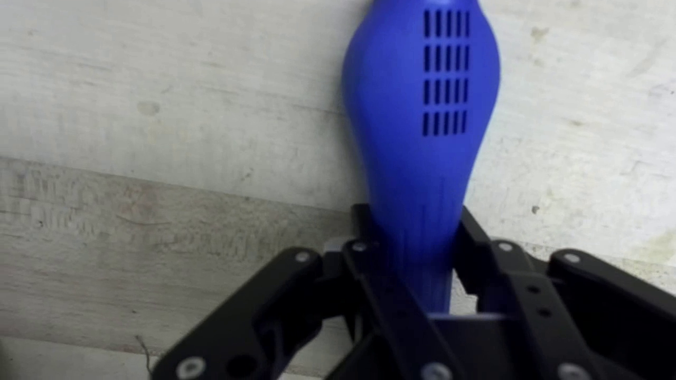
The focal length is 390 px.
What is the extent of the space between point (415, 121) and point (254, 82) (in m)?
0.07

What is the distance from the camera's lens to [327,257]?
129 mm

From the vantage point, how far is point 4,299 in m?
0.18

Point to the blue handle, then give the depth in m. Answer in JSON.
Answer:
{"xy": [422, 78], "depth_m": 0.118}

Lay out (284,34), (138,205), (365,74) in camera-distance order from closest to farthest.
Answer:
(365,74)
(284,34)
(138,205)

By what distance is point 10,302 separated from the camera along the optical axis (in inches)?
7.28

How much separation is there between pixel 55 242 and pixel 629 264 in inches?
10.53

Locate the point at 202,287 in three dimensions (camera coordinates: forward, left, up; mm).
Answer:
(184, 66, -46)

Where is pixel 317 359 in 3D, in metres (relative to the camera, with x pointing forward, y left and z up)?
(0.199, 0.012, -0.086)

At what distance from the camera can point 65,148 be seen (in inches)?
6.41

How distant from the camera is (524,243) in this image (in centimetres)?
18.0

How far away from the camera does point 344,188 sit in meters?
0.17

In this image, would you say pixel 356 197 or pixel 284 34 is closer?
pixel 284 34

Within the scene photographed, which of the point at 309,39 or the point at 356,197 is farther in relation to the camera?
the point at 356,197

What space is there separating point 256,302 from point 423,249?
0.224 feet

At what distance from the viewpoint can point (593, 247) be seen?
182 millimetres

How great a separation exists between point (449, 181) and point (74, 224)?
162mm

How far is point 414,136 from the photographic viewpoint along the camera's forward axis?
12.5cm
